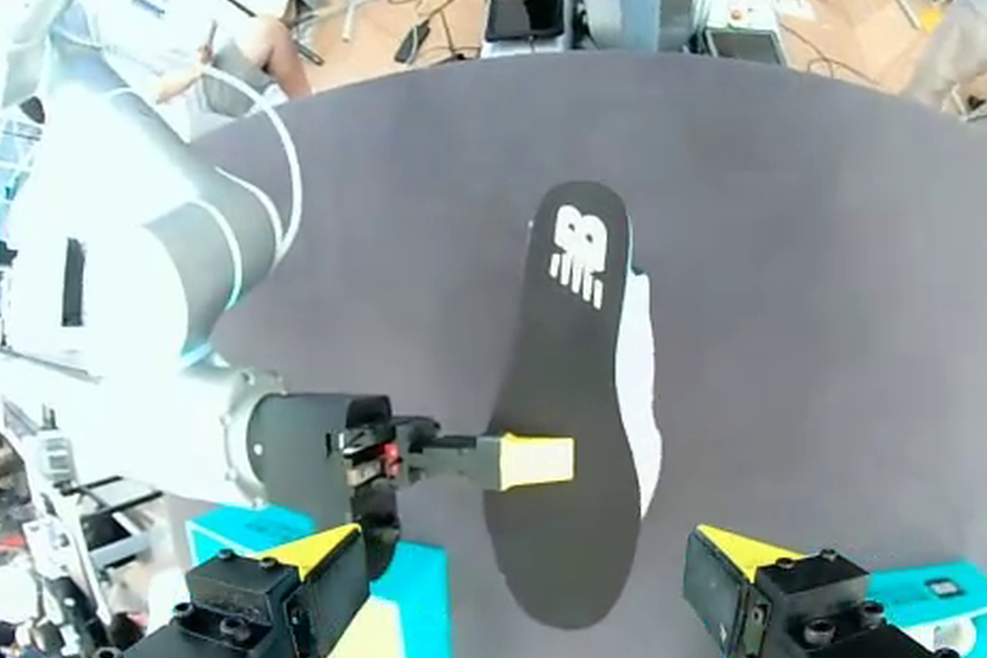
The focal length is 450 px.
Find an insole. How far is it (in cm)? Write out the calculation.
Position in the image: (567, 415)
Edge pixels: (496, 404), (618, 404)
Apparent size = 618 - 496 = 122 px
Physical size ≈ 6.6 cm
Depth = focal length * physical size / apparent size = 450 * 6.6 / 122 = 24.3 cm
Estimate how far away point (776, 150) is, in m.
0.433
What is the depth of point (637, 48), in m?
0.789
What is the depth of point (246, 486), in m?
0.231
